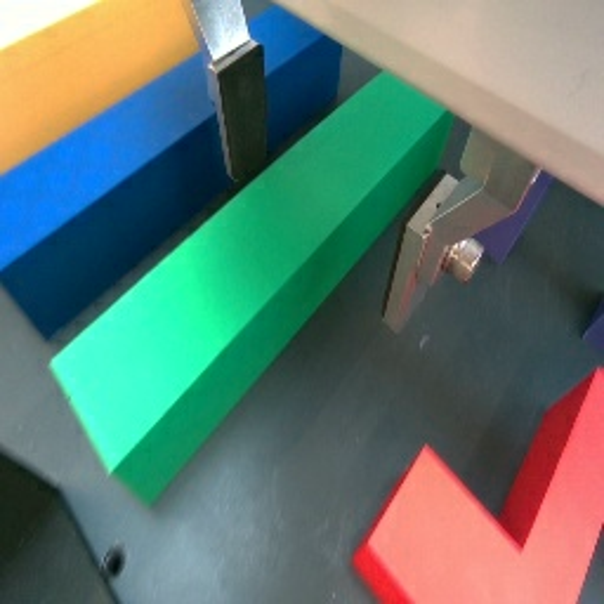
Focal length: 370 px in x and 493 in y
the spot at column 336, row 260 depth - 0.16 m
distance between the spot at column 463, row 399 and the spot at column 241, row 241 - 0.10 m
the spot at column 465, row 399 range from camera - 0.15 m
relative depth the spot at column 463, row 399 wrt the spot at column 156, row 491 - 0.02 m
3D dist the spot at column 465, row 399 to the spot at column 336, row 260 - 0.07 m
